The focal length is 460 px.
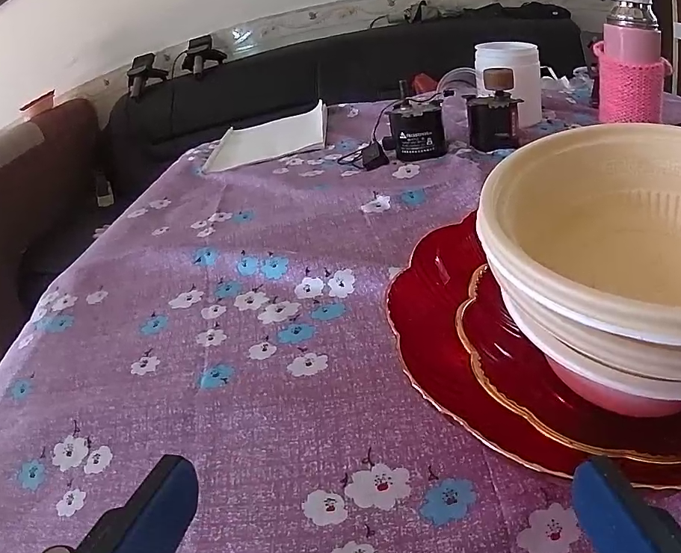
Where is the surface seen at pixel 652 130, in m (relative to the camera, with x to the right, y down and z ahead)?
(0.148, -0.076, 0.178)

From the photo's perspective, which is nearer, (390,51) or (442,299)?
(442,299)

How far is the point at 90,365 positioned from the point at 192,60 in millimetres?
1540

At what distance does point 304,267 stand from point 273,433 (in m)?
0.133

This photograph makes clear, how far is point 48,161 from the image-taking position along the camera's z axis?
133.7 centimetres

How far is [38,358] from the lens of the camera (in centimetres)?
29.4

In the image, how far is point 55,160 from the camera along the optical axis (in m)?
1.379

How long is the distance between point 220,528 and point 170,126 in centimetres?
156.9

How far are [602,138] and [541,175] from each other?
0.141ft

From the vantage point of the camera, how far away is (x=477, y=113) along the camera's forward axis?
0.459 meters

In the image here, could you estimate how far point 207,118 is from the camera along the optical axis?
1.481 metres

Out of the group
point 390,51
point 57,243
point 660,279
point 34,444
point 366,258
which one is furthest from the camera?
point 390,51

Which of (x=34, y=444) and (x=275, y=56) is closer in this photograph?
(x=34, y=444)

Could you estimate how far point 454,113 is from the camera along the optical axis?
19.44 inches

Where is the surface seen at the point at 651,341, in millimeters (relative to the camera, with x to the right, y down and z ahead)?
(84, 16, 103)

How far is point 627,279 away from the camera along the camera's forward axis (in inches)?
6.85

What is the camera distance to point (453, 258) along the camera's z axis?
0.780ft

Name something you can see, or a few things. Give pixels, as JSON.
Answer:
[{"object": "pink bowl", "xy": [613, 394]}]
